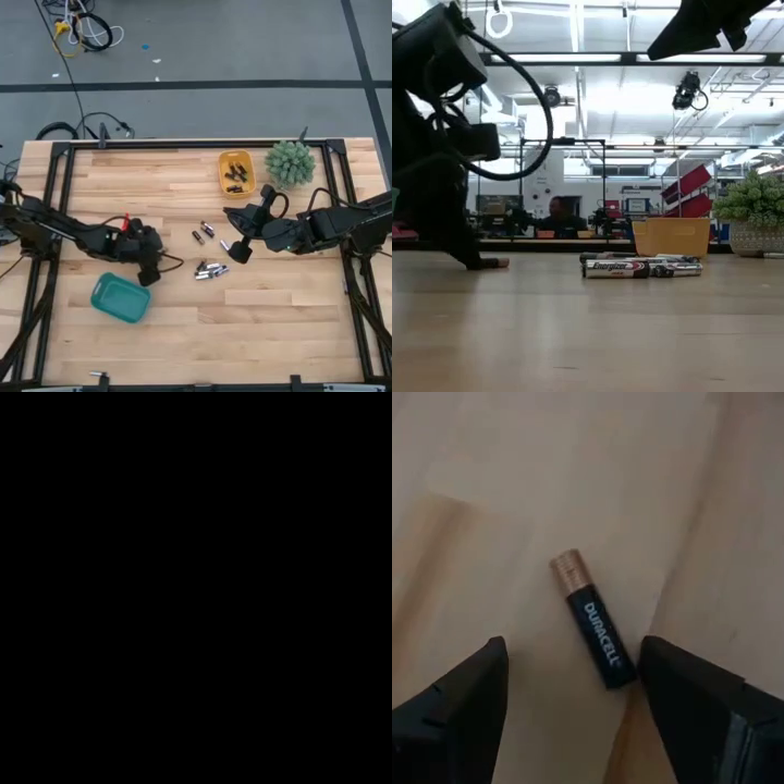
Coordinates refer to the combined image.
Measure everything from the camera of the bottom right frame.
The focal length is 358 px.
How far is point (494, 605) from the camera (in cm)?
11.6
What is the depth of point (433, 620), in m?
0.116
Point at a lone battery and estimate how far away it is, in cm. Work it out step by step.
Pixel: (592, 633)
Edge pixels: (561, 554), (623, 685)
Apparent size = sqrt((623 - 561)^2 + (685 - 554)^2) = 145 px
Actual size ≈ 4.5 cm
Depth = focal length * actual size / apparent size = 358 * 4.5 / 145 = 11.1 cm
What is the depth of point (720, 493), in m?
0.119
